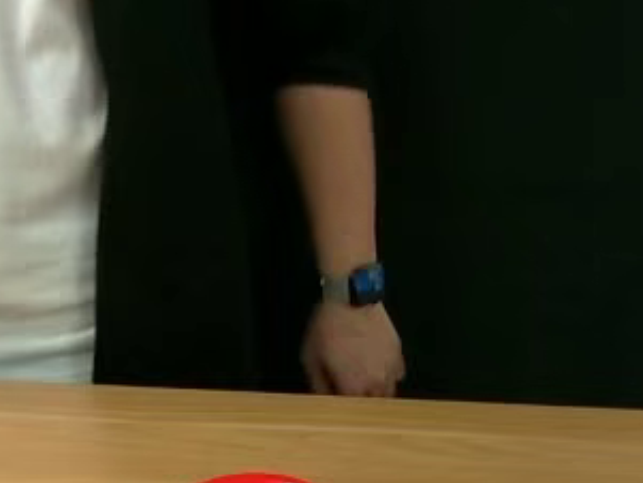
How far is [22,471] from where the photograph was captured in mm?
501

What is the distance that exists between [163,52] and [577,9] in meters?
0.447

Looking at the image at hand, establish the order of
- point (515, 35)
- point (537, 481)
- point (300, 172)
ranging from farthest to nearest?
point (515, 35) → point (300, 172) → point (537, 481)

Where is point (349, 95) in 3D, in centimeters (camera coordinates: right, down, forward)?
(2.1, -11.7, 70.1)

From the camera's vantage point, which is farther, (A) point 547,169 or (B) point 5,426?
(A) point 547,169

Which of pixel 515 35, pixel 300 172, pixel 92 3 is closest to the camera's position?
pixel 92 3

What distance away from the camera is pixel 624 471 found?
55.4 cm

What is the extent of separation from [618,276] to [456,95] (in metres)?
0.264

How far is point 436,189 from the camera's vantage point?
2.928 feet

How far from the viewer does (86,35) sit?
0.625 meters

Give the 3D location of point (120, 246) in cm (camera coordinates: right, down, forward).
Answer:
(-15.8, 0.4, 64.7)

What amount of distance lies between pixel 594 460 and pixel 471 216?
37.8cm

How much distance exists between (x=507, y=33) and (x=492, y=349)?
329 millimetres

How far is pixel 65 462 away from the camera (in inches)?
20.25

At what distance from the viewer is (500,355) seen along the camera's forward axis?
3.075 ft

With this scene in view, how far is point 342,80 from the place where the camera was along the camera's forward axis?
0.700m

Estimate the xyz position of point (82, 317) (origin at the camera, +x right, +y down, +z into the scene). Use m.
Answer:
(-0.197, 0.062, 0.665)

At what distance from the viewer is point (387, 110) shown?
2.866 ft

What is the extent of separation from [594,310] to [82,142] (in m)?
0.584

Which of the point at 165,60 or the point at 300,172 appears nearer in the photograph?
the point at 165,60

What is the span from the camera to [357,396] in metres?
0.693

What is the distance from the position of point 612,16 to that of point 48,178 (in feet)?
1.870
